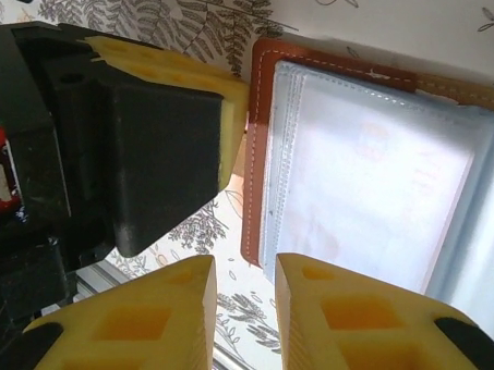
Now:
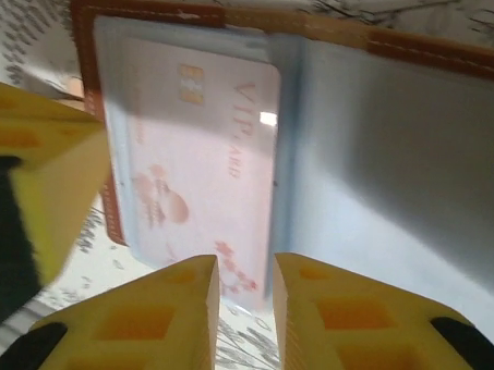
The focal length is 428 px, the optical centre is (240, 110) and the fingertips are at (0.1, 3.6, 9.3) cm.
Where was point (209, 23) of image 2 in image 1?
[400, 86]
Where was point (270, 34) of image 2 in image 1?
[465, 106]
